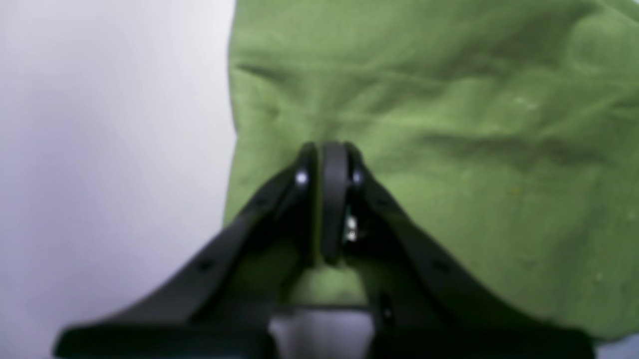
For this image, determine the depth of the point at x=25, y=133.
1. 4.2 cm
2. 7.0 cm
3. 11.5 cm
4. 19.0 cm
3
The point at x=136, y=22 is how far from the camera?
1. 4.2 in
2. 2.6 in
1
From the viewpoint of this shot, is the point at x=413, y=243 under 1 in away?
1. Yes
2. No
2
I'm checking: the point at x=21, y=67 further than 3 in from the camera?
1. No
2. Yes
2
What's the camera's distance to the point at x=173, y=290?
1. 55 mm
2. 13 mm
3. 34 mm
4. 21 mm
1
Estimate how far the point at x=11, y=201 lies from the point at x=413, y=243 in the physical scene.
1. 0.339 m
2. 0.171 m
2
